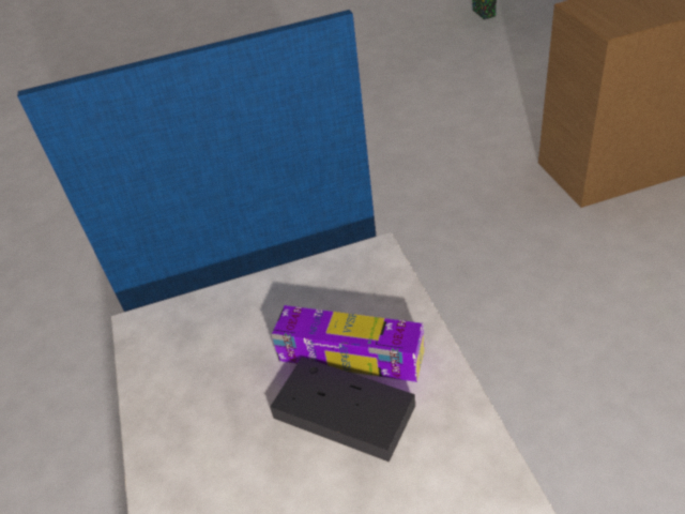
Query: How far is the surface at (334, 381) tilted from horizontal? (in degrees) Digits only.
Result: 0
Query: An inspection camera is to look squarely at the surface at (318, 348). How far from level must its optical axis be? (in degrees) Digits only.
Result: 0
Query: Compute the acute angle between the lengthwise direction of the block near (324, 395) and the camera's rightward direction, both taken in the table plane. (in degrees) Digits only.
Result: 26
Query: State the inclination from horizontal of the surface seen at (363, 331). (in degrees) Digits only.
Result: 0
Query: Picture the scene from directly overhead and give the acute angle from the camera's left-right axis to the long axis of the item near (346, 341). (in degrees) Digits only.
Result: 15
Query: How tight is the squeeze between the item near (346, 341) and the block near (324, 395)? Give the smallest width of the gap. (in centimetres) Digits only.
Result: 0.6
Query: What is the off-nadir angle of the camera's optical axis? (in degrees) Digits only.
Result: 47
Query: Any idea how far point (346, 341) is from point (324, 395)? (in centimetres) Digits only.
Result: 9.0
